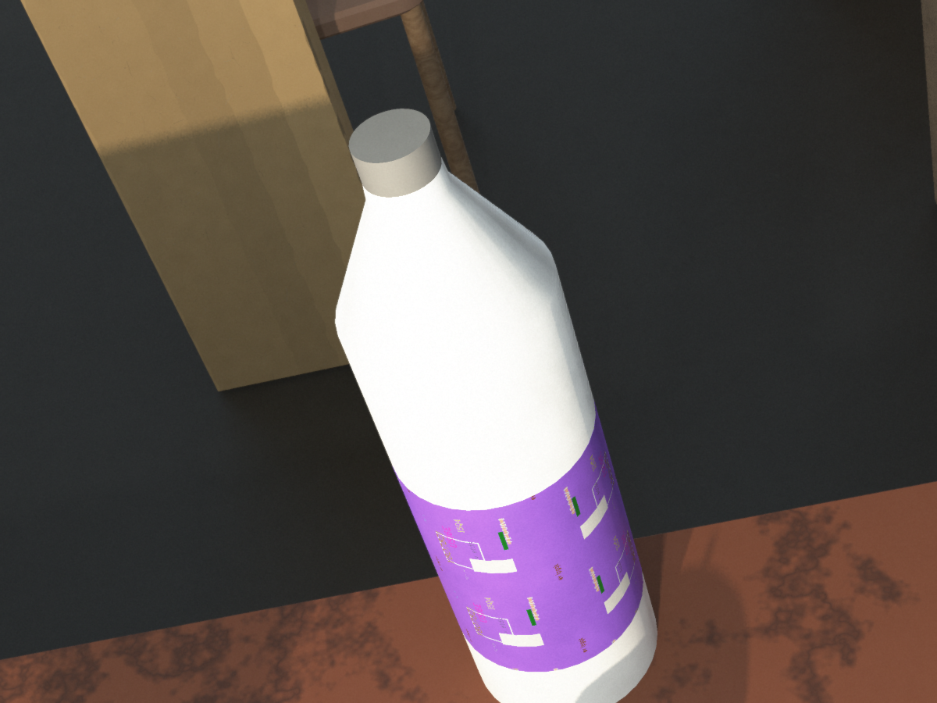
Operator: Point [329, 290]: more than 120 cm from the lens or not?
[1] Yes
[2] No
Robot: 1
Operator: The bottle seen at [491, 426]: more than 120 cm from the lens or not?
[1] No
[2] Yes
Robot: 1
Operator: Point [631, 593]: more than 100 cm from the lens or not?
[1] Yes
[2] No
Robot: 2
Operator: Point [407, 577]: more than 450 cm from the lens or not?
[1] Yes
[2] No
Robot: 2
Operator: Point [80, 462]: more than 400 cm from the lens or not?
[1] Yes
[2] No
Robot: 2
